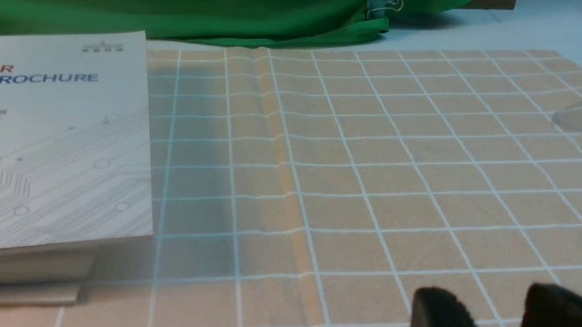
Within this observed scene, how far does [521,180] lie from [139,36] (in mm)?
327

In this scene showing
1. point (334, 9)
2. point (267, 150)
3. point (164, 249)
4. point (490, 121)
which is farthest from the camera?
point (334, 9)

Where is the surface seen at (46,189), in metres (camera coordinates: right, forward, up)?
(-0.134, 0.311, -0.014)

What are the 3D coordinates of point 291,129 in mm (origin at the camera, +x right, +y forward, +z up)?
(1, 458, 27)

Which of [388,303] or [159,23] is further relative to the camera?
[159,23]

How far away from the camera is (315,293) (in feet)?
1.01

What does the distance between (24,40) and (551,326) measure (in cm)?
48.3

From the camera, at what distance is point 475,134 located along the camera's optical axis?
0.46 m

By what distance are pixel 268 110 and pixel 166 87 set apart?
10.3 centimetres

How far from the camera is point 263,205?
1.225 feet

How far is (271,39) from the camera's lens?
597mm

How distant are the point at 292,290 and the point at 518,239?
0.14m

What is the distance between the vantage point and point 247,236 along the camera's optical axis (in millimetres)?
347

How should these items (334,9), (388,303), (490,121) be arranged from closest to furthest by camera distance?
(388,303)
(490,121)
(334,9)

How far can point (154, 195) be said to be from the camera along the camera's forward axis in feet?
1.24

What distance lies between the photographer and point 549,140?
17.70 inches

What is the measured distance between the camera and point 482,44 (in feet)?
2.00

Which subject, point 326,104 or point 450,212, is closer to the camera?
point 450,212

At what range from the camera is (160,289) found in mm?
309

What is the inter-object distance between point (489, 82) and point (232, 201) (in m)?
0.29

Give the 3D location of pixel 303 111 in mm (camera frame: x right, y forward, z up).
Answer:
(10, 483, 44)

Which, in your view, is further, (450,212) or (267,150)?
(267,150)

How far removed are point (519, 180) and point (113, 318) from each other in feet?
0.93
